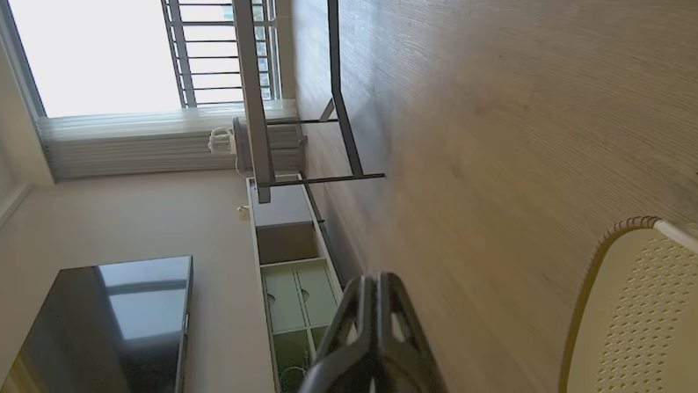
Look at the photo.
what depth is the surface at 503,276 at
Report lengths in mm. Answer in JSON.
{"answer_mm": 978}
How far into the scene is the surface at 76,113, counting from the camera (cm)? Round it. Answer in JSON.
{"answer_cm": 364}
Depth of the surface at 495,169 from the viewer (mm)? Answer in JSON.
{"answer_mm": 995}
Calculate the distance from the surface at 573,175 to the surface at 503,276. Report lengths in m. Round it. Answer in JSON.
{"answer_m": 0.34}
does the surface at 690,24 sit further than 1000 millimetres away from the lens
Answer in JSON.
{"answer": false}
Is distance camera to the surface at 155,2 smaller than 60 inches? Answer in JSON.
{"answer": false}
